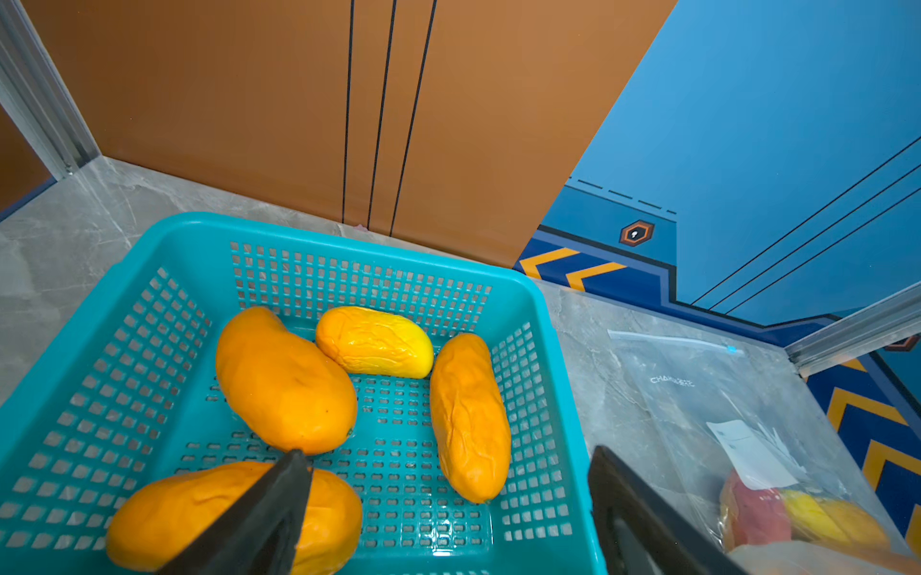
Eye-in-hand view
**Question:** Along the gripper's pointing direction, how far is the fingertip plane from the large orange mango @ 286,388, in mm? Return JSON.
**Answer:** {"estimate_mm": 124}

**Question:** Along the gripper's pointing direction, how far is the fingertip plane from the yellow mango @ 369,340, in mm? Return JSON.
**Answer:** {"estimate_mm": 187}

**Question:** Along the gripper's pointing direction, how far is the fingertip plane from the teal basket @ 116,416, in mm? Return JSON.
**Answer:** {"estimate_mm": 97}

**Question:** How far left or right should I steer the arm to line up with the teal basket, in mm? Return JSON. Use signs: + is left.
**Answer:** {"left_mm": 230}

